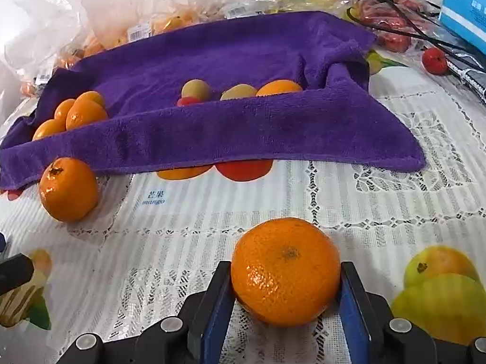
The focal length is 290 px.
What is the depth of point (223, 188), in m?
0.168
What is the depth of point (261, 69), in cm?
25.7
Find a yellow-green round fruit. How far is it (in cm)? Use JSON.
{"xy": [450, 306], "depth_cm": 10.8}
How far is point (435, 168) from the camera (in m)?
0.161
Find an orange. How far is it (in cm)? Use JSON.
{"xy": [286, 266], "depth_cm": 9.6}
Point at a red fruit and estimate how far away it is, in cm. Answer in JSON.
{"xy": [434, 60], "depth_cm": 23.5}
